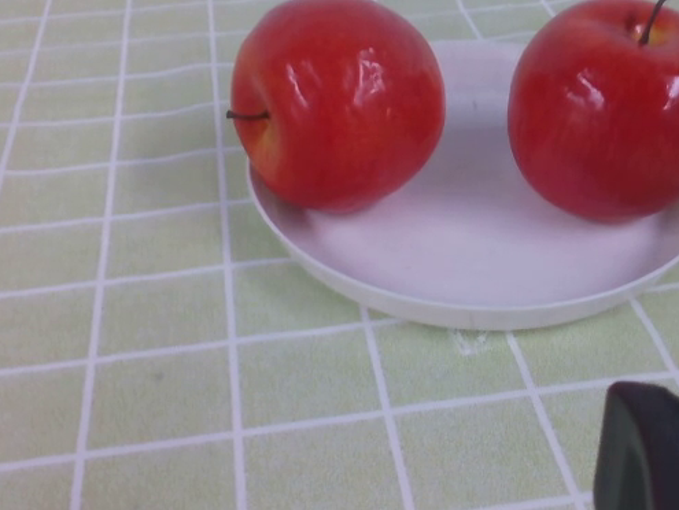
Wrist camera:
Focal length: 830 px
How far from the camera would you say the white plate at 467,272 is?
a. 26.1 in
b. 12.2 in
b. 12.2 in
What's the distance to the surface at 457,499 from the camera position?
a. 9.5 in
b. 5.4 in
a. 9.5 in
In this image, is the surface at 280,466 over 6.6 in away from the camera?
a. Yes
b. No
a. Yes
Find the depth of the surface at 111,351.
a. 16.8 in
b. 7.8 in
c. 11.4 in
c. 11.4 in
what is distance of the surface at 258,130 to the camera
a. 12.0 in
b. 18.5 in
a. 12.0 in
